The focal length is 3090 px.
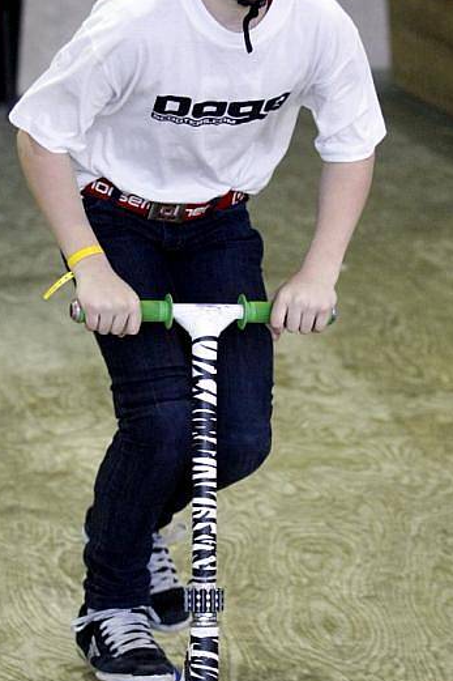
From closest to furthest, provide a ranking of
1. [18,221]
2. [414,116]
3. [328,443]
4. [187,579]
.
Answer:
[187,579] < [328,443] < [18,221] < [414,116]

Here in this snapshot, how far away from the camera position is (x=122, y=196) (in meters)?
5.46

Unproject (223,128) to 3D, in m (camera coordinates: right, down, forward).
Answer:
(0.00, -0.36, 5.31)

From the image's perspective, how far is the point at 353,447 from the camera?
25.6 ft

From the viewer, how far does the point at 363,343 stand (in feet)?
30.2

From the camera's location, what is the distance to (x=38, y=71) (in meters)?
18.1

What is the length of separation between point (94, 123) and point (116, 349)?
402 millimetres

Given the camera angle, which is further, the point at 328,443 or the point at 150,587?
the point at 328,443

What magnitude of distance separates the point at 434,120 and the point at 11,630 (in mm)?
8433

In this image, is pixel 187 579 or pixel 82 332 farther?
pixel 82 332

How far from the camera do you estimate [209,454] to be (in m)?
5.17

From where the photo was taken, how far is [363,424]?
8.10m

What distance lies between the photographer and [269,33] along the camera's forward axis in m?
5.19

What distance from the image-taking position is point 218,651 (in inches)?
219

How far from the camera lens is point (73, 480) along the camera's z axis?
746 centimetres

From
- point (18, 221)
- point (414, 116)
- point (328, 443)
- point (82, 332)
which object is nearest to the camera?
point (328, 443)

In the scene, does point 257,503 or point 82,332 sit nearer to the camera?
point 257,503

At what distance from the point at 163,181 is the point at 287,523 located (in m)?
1.79

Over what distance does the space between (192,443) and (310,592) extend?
1307mm

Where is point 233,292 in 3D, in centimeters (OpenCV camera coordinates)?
(1, -9, 546)

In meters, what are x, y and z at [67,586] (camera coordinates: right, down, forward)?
(-0.33, 0.52, 6.51)

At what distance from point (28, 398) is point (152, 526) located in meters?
2.93

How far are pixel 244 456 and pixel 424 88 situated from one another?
32.2 feet
